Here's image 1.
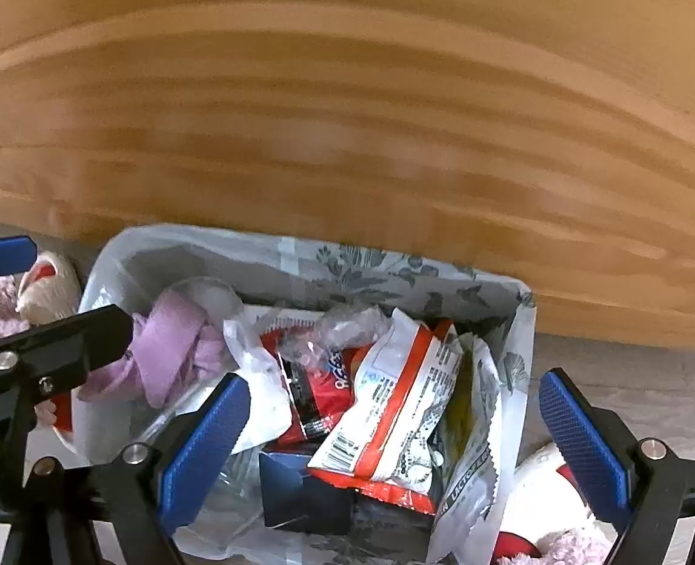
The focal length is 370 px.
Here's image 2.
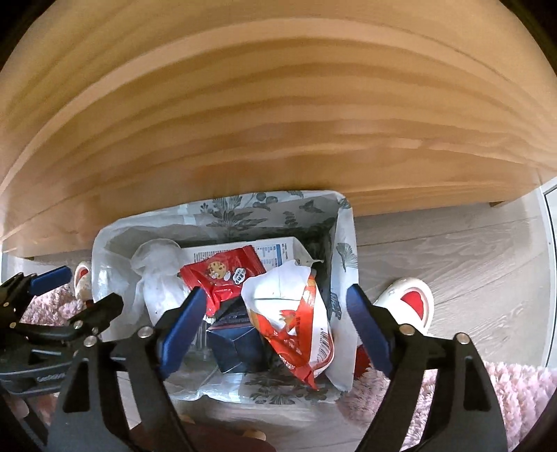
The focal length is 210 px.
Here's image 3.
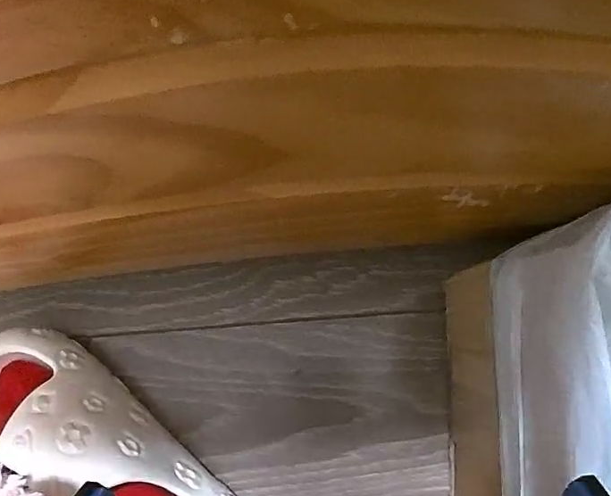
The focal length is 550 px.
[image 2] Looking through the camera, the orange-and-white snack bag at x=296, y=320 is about 16.5 cm away.
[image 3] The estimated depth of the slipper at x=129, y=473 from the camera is 26.8 cm.
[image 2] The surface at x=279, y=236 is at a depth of 28.9 cm.
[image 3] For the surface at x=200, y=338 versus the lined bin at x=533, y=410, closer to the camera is the lined bin at x=533, y=410.
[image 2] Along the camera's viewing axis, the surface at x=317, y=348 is 14.6 cm out.
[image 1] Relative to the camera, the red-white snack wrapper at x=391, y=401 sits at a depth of 20.8 cm.
